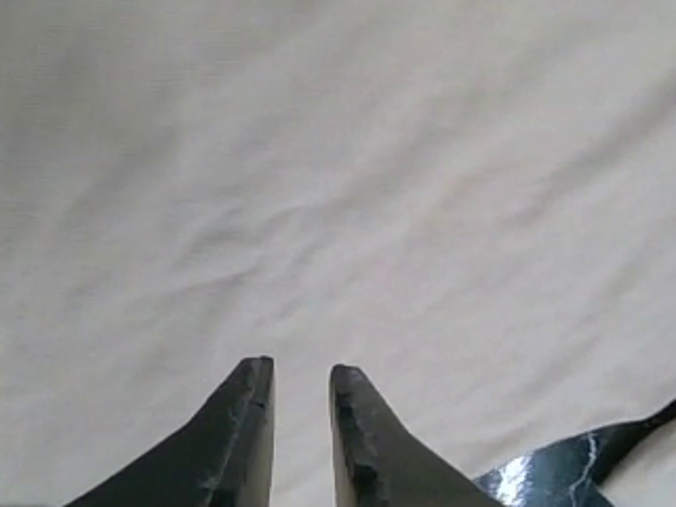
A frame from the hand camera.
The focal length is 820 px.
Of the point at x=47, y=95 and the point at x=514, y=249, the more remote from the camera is the point at x=514, y=249.
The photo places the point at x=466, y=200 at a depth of 0.24 meters.
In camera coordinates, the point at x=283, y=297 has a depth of 0.23 meters.
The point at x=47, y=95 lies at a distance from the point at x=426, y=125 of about 0.10 meters.
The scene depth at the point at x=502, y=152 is 0.23 meters.
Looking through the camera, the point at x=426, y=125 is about 0.22 meters away.
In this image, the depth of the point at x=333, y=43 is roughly 0.19 meters.
